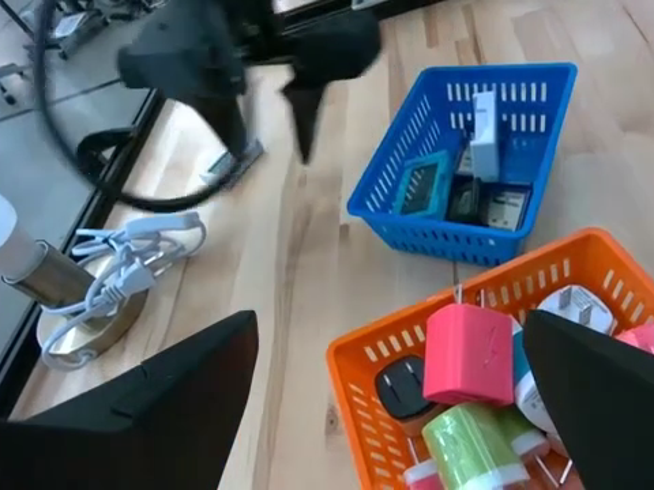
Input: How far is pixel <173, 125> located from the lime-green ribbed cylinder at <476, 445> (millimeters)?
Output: 521 millimetres
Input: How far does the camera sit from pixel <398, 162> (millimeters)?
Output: 321 millimetres
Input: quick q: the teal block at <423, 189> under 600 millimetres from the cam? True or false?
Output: true
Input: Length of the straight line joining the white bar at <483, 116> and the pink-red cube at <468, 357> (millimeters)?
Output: 188 millimetres
